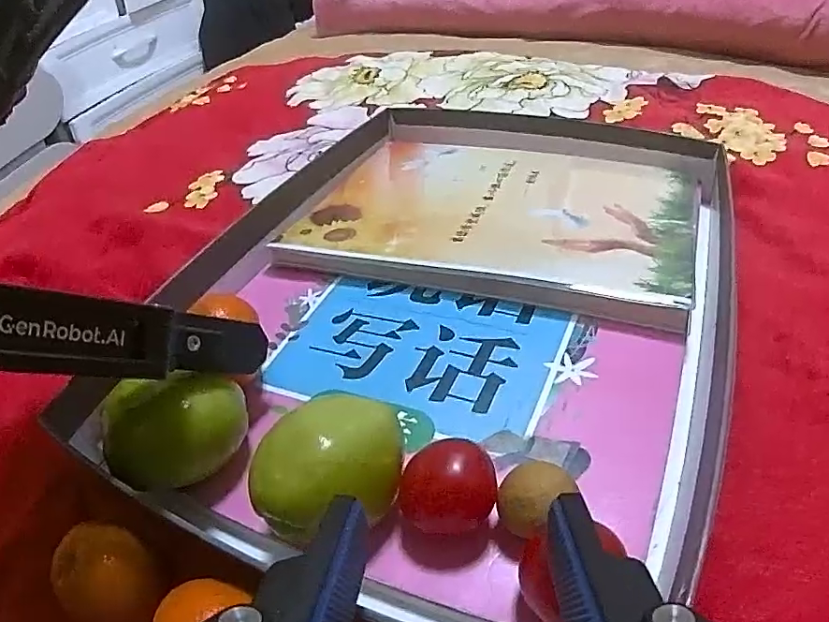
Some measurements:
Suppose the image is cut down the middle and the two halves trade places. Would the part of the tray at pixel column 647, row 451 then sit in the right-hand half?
No.
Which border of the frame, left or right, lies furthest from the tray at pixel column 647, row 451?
Left.
